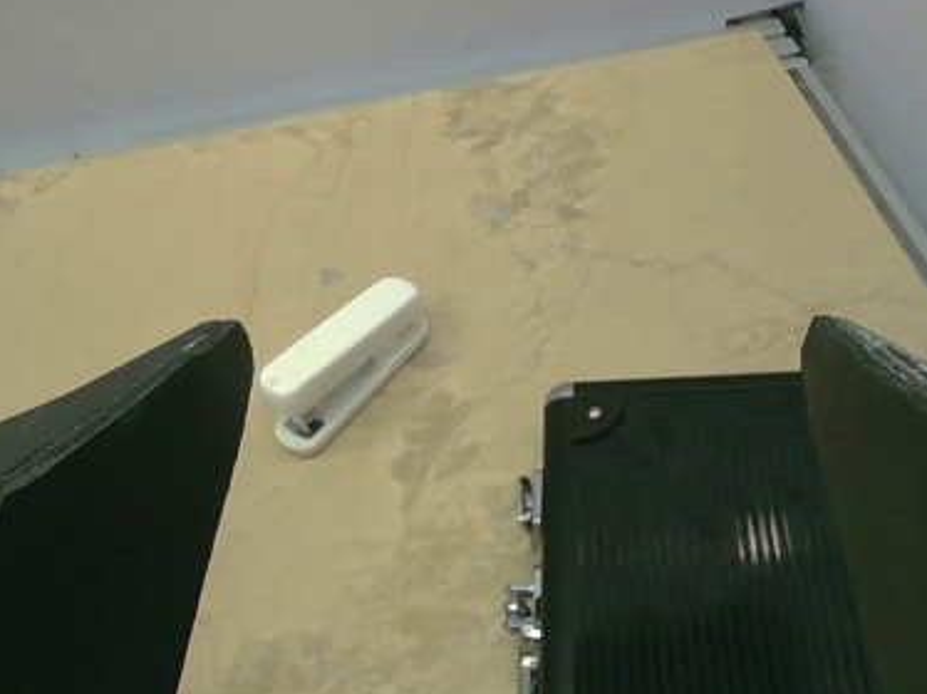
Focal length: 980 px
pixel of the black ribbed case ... [710, 608]
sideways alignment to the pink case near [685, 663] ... not in this picture
